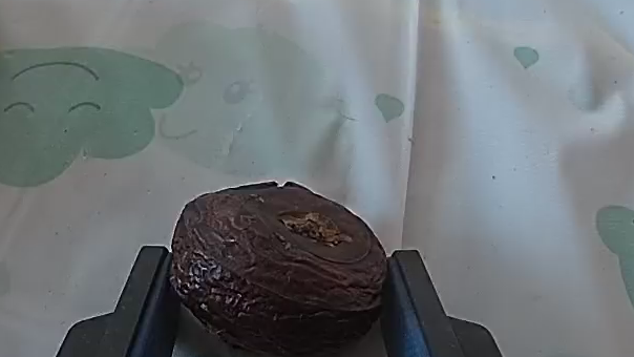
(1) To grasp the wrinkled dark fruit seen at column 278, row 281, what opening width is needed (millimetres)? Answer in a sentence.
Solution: The physical width of the wrinkled dark fruit seen at column 278, row 281 comes out to 38 millimetres.
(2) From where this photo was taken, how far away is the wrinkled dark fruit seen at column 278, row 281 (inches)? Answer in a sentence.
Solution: The estimated depth of the wrinkled dark fruit seen at column 278, row 281 from the camera is 4.0 inches.
